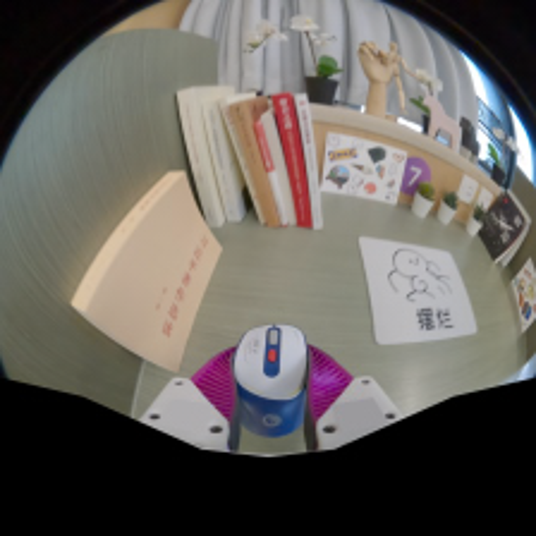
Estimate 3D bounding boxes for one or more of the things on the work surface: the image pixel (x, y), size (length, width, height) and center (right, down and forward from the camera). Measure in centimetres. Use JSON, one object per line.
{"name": "white book", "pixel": [144, 288], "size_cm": [20.4, 5.9, 14.5], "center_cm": [-12.3, 0.4, 22.6]}

